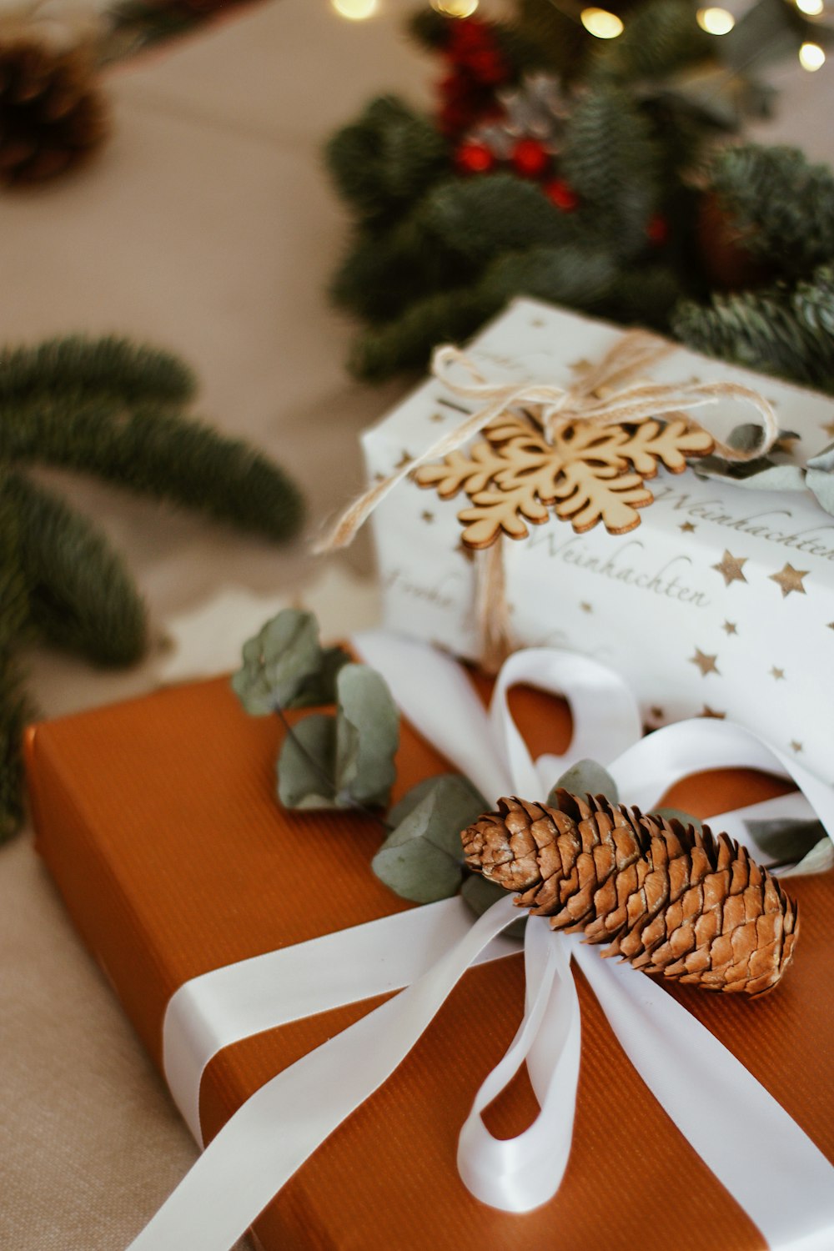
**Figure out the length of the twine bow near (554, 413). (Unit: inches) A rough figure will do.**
5 inches

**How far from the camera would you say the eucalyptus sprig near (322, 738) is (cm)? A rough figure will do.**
46 centimetres

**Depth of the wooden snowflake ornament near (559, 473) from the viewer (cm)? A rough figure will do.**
45 centimetres

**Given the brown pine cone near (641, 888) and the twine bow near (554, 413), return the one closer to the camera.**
the brown pine cone

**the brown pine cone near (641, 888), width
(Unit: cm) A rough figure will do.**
3 centimetres

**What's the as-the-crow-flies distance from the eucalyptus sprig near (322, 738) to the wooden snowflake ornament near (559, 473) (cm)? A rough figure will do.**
9 centimetres

